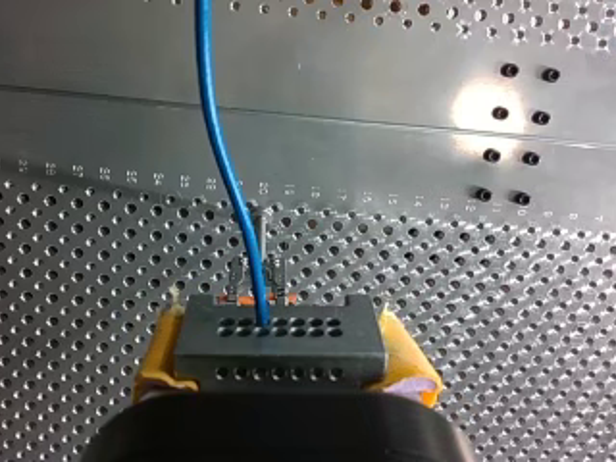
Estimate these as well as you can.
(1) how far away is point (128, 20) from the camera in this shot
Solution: About 40.1 cm
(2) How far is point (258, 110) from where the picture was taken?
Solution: About 42.5 cm
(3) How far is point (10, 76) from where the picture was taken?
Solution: About 40.4 cm
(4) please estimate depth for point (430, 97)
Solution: About 43.1 cm
